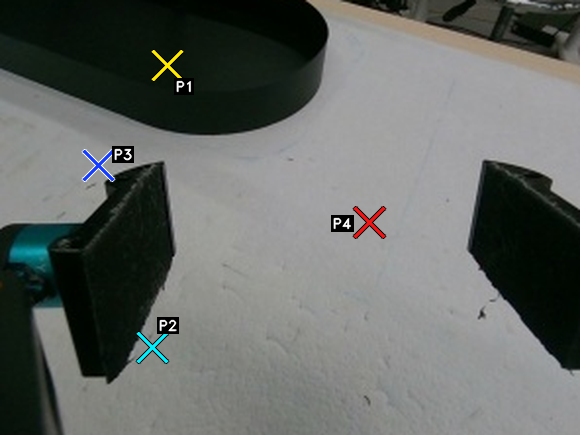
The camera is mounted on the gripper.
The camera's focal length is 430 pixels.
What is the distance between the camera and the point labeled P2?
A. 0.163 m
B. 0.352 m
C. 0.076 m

A

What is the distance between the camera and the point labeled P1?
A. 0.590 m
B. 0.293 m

B

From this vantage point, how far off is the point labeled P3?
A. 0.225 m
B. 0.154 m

A

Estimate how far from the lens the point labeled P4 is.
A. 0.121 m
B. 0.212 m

B

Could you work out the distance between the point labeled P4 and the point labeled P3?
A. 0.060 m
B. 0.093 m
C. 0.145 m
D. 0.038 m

C

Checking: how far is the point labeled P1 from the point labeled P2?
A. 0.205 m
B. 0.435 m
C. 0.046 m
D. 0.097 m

A

